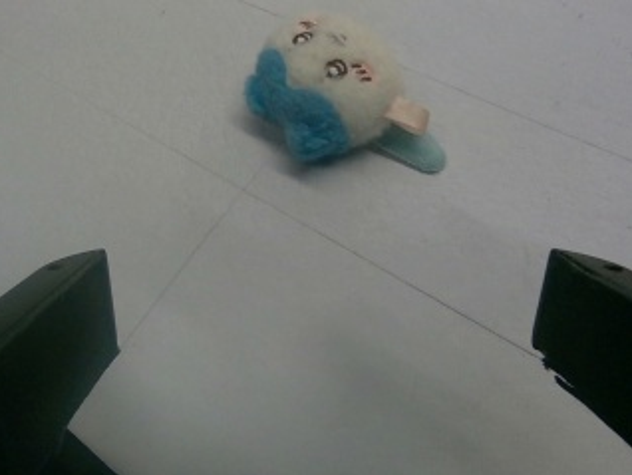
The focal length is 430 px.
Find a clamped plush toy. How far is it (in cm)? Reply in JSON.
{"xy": [322, 84], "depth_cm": 16.1}
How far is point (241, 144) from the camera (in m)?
0.19
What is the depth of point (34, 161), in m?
0.20
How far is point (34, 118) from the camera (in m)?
0.21
